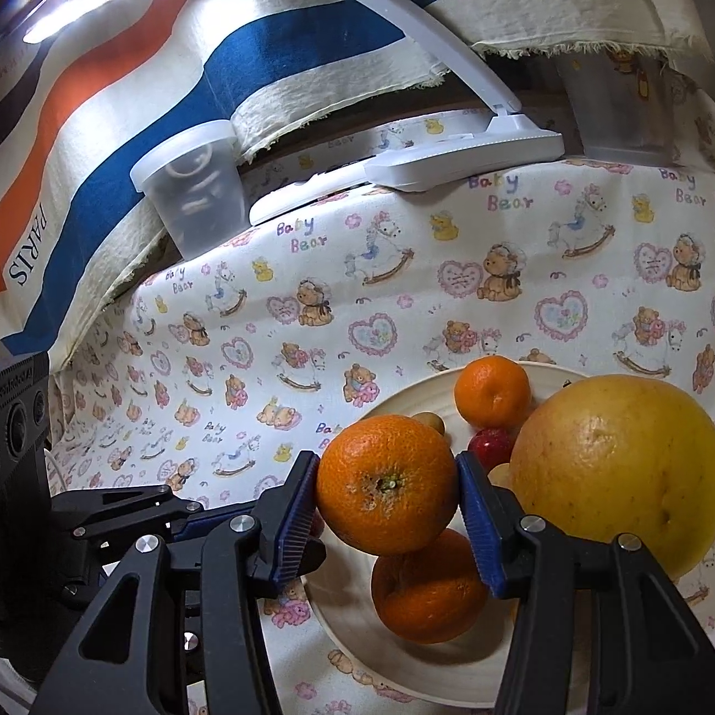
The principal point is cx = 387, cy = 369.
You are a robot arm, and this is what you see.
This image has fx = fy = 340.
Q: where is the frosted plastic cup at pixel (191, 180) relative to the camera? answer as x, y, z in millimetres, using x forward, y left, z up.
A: (206, 160, 154)
